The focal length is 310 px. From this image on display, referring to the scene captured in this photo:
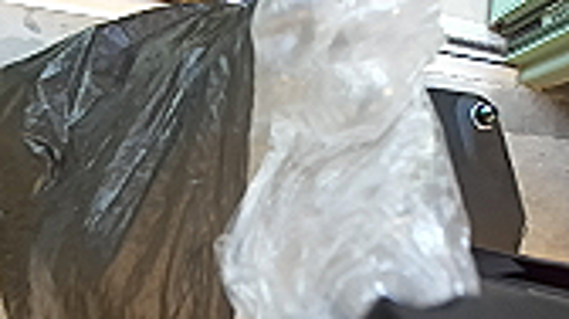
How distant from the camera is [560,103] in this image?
966 millimetres

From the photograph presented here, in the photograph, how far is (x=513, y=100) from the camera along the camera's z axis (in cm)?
96.6

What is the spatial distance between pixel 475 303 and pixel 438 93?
0.522m

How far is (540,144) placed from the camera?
971 mm

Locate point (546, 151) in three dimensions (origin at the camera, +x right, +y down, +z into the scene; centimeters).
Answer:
(83.2, -2.7, 97.3)

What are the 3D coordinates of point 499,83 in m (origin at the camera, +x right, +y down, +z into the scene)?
(0.677, -0.241, 0.966)

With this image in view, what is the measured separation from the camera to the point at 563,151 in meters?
0.895

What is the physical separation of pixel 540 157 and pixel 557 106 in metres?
0.178

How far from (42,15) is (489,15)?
1204 mm

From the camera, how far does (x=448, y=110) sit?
1.903 ft

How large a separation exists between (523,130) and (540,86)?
144 millimetres

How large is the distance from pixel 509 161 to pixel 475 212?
0.467ft

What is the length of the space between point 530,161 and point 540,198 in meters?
0.120

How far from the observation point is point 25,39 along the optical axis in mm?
613

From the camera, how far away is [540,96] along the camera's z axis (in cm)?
97.8

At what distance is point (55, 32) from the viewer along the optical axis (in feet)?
2.094

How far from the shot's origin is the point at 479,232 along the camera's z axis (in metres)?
0.540

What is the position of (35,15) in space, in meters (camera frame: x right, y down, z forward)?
(-0.506, -0.294, 0.624)
